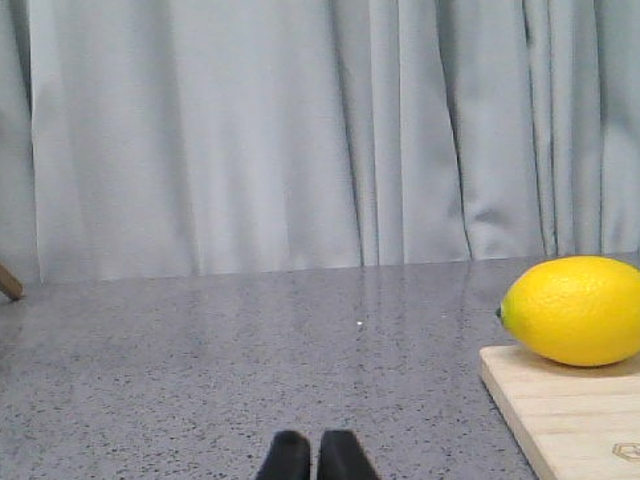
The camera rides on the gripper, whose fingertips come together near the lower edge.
Hey, is the lemon at (x=582, y=312) within 55 centimetres of your fingertips right now? (yes/no)
yes
